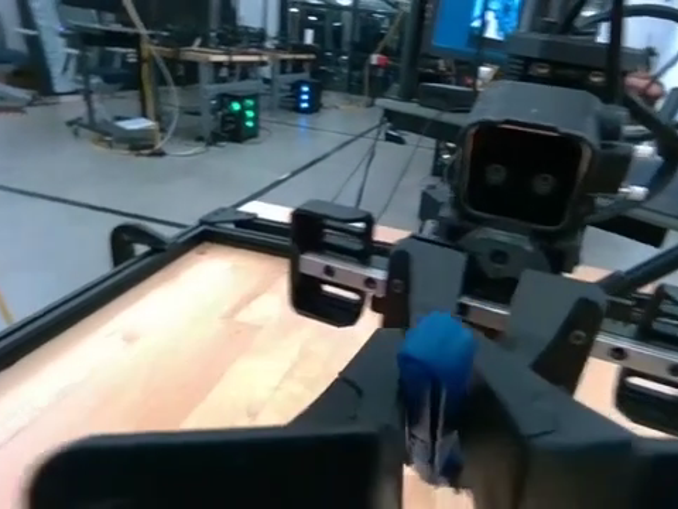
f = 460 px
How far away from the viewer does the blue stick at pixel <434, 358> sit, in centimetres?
7.9

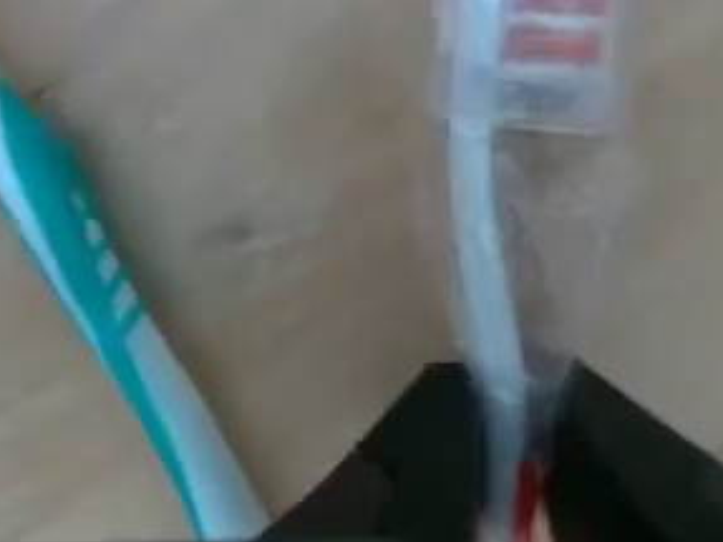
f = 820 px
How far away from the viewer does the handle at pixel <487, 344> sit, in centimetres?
10.2

